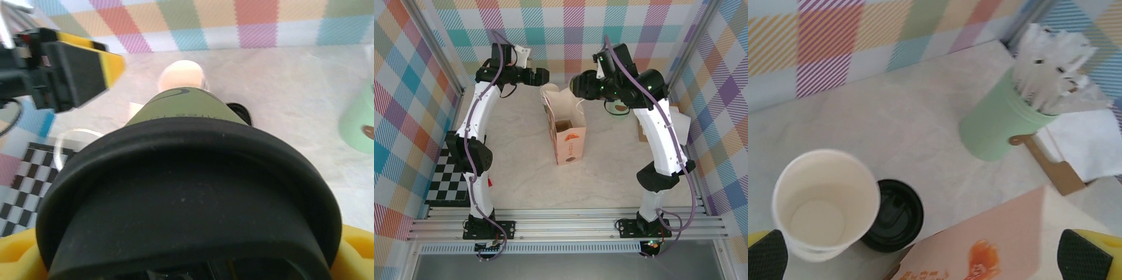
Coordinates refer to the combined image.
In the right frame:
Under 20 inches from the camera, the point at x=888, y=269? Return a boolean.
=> true
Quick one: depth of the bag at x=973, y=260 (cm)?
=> 21.0
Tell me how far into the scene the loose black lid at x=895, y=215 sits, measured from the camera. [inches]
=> 14.9
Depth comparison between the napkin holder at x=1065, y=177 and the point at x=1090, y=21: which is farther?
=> point at x=1090, y=21
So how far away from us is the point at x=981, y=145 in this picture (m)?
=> 0.508
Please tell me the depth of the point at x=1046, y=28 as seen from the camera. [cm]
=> 41.6
